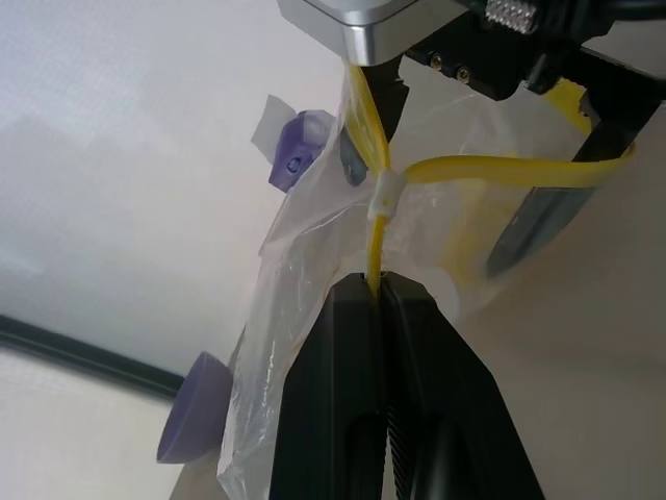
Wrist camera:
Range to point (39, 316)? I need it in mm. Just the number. 772
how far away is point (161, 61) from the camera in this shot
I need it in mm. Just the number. 709
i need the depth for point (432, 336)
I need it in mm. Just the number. 70
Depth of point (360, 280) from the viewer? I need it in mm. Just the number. 88
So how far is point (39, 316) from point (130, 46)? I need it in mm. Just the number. 524
